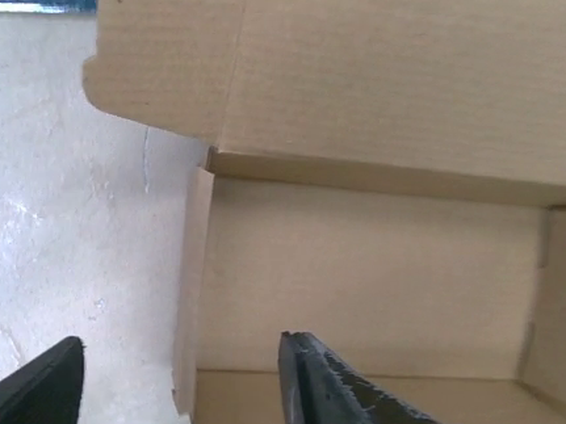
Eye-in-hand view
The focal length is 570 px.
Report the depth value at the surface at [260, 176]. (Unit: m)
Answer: Approximately 0.24 m.
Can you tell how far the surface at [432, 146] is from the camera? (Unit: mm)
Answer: It's about 210 mm away.
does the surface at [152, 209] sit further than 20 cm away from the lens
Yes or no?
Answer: yes
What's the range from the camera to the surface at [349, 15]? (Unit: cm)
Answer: Somewhere near 18 cm.
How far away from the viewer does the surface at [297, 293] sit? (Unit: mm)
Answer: It's about 261 mm away.
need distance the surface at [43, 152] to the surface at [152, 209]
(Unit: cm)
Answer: 5 cm
